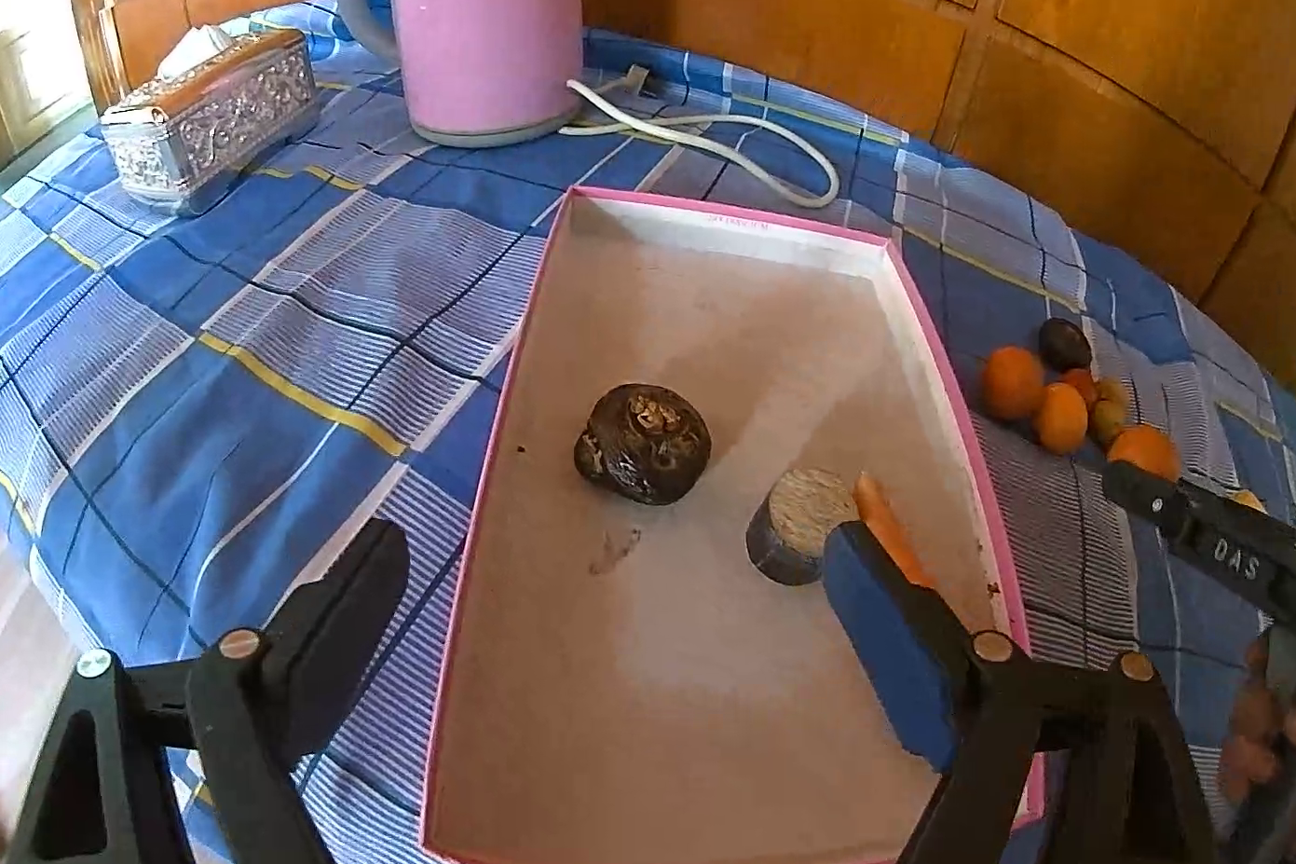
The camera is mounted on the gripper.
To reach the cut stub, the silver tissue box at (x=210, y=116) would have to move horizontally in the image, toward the right.
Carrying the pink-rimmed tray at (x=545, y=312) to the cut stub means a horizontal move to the right in the frame.
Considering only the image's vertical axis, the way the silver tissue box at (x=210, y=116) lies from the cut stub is up.
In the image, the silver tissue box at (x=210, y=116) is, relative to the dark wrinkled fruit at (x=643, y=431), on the left.
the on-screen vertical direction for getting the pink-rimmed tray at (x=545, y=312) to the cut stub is down
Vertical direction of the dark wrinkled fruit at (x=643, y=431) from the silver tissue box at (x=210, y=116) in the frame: down
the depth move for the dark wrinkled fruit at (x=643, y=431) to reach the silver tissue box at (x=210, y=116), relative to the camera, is farther
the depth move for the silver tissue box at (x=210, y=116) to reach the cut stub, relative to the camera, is closer
